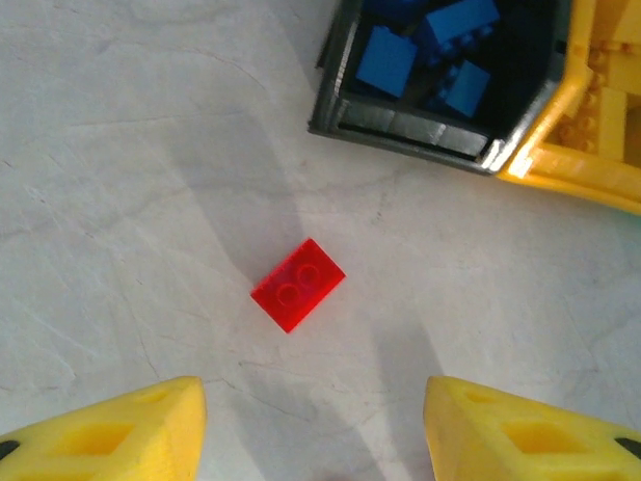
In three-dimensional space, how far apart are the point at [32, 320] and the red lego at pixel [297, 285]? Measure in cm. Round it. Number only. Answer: 15
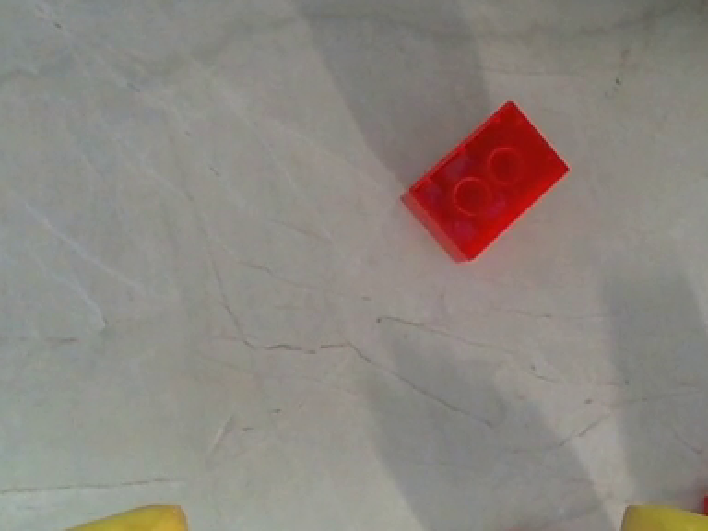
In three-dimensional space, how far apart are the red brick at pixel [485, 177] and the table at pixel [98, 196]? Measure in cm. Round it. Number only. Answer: 13
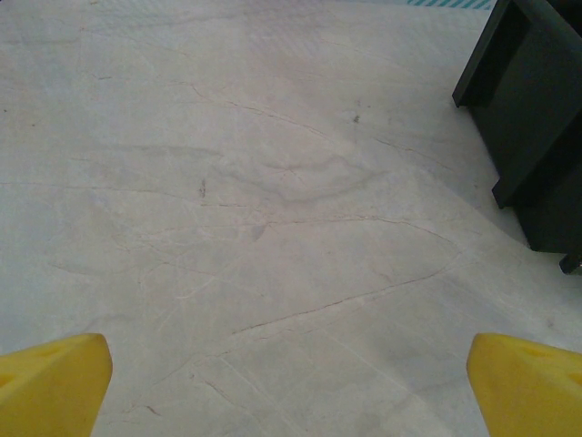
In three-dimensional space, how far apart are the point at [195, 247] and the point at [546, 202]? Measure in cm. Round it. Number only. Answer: 17
